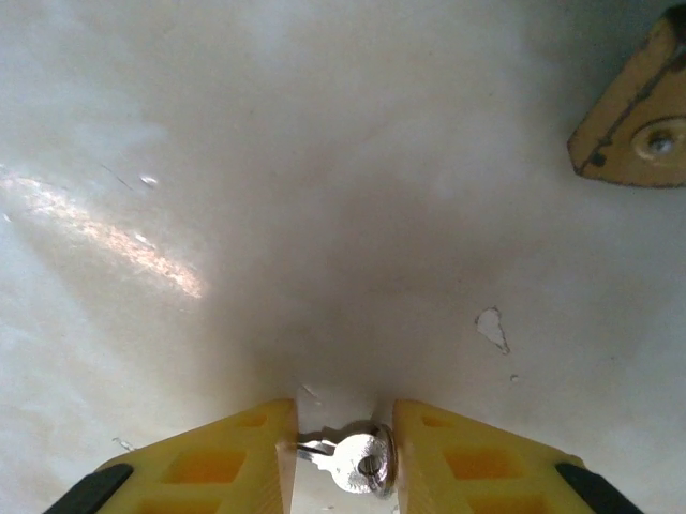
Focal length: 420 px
Compute the lateral displacement of the padlock at <632, 118> from the center of the fingertips. Report lengths in cm. No need to be exact. Use signs: + is left.
=> -4
What's the distance from the claw tips to the key at <362, 458> (cm)? No need to be exact.
=> 1
